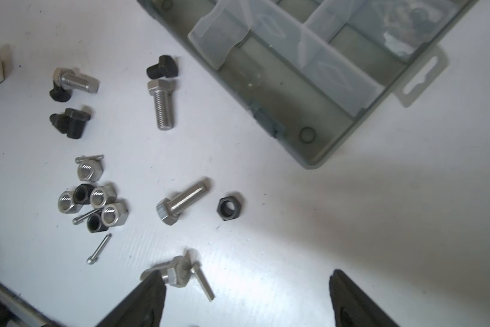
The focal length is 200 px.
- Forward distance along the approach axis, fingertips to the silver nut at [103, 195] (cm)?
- Approx. 13.6 cm.
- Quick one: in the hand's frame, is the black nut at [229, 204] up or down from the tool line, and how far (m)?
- Down: 0.037 m.
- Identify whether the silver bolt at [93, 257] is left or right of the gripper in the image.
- Left.
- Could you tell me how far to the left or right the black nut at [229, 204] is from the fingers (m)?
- Left: 0.016 m.
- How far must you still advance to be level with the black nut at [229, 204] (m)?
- Approx. 0.104 m.
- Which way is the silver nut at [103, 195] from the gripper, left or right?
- Left.
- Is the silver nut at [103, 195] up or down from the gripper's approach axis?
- Down.
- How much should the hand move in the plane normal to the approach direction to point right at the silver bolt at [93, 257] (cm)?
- Left: 17.3 cm / down: 10.1 cm.
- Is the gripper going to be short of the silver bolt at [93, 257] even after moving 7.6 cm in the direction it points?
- Yep.
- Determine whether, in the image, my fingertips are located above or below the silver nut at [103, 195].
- Below.
